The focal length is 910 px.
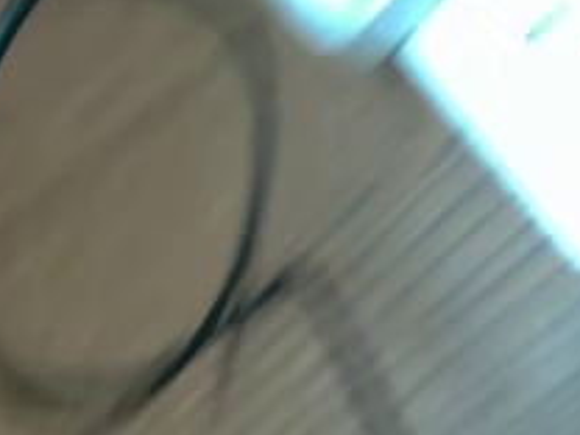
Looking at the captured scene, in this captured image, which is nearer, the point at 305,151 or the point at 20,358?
the point at 305,151

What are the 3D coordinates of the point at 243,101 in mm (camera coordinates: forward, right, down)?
(367, -18, -46)

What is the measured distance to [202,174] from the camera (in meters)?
0.372

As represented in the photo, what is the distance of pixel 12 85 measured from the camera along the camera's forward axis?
0.430 meters

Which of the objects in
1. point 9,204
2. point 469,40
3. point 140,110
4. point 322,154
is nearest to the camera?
point 469,40

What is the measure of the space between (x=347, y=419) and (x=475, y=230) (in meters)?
0.083

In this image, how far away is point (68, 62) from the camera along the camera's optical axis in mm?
414

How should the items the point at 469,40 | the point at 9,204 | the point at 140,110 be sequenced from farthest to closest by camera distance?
the point at 9,204 → the point at 140,110 → the point at 469,40

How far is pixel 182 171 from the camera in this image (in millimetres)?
377

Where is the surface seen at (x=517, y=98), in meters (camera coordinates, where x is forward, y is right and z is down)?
(0.289, 0.072, -0.037)

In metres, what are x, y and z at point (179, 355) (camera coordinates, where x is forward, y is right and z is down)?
(0.366, -0.044, 0.056)

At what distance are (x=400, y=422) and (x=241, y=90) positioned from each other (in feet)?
0.478

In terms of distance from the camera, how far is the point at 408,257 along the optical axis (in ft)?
1.064

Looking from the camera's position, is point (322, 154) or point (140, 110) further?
point (140, 110)

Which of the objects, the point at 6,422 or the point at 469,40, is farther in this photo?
the point at 6,422

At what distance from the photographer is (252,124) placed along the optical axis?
14.33 inches

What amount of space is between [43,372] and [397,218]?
0.582ft

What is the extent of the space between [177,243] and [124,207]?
1.27 inches

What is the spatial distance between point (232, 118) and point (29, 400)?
0.156 m

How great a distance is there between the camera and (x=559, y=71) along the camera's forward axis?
28.3 cm

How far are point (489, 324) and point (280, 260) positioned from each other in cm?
8.6

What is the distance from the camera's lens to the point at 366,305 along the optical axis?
0.330m

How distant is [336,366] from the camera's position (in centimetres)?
33.3
